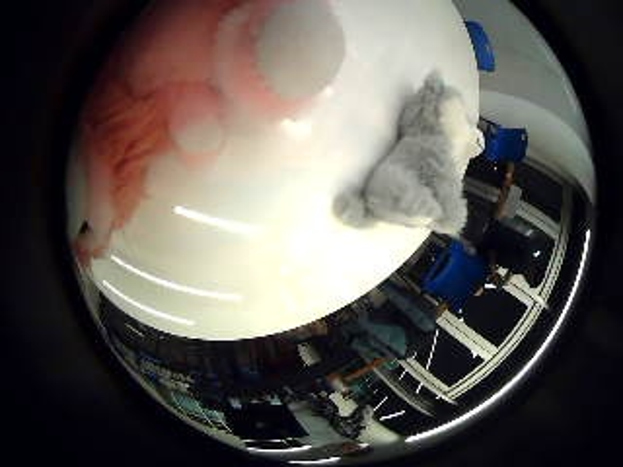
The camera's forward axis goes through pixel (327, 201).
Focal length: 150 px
The z-distance from the camera to the point at (345, 253) is 15.1 centimetres.
The actual distance between the point at (345, 253) and the point at (298, 259) is close to 5.4 centimetres.
In this photo, of the point at (413, 127) and the point at (396, 209), the one closer to the camera is the point at (396, 209).
